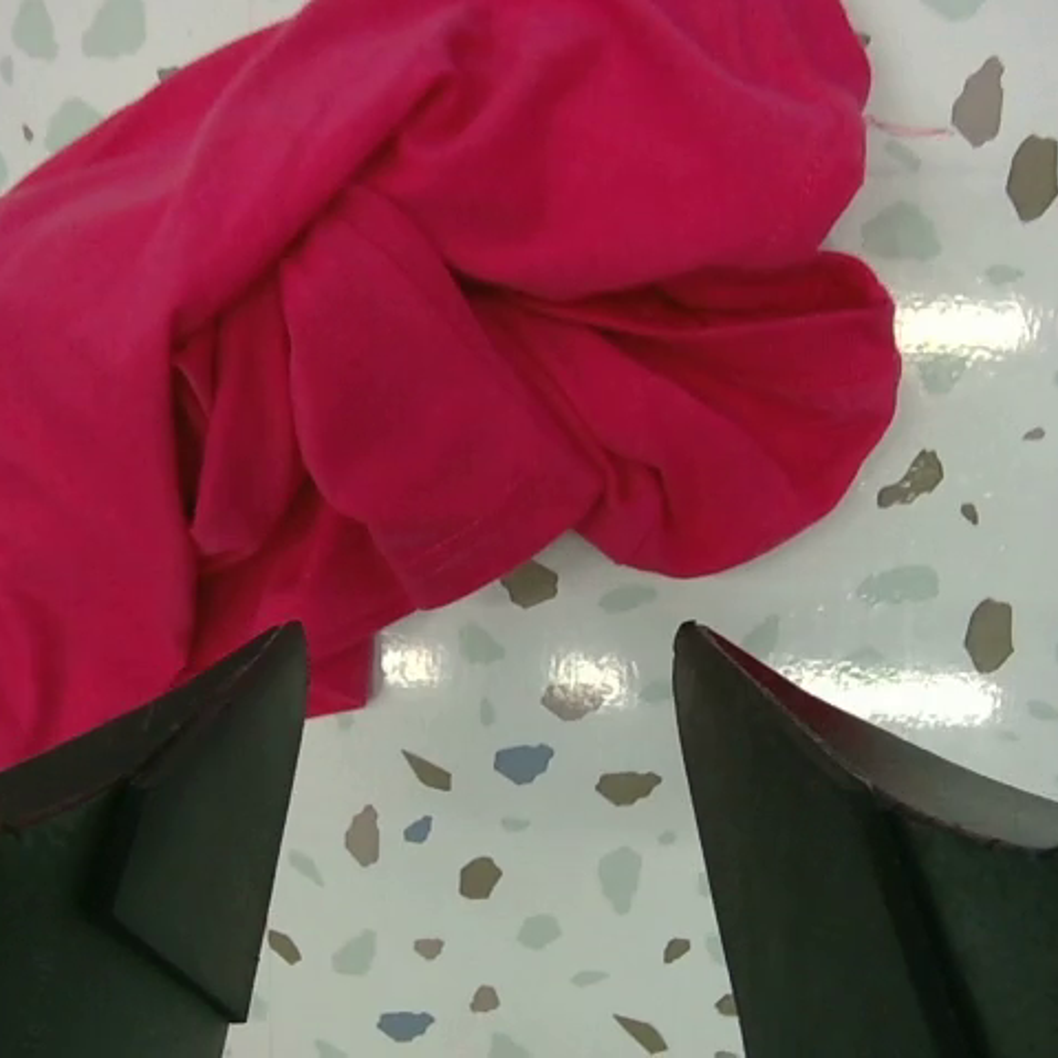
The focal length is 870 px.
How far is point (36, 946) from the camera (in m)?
0.062
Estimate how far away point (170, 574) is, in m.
0.234
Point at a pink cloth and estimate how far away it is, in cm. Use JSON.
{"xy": [426, 287], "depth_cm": 20.2}
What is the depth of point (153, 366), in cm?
19.3
